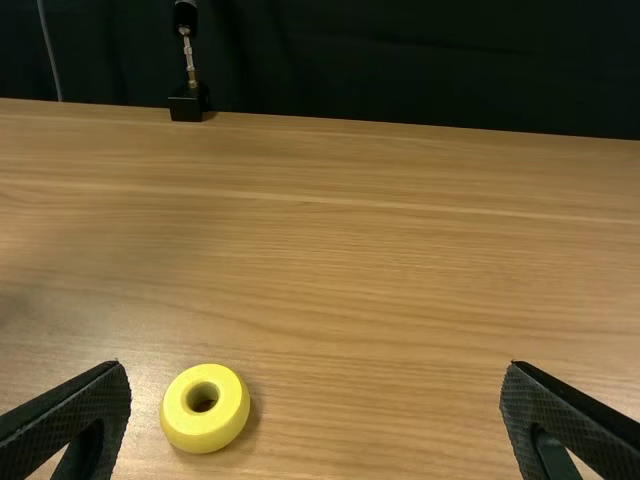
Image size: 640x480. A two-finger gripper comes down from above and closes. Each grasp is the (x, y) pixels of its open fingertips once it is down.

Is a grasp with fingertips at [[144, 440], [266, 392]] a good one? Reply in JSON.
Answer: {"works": true}

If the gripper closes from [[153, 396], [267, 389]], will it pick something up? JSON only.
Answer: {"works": true}

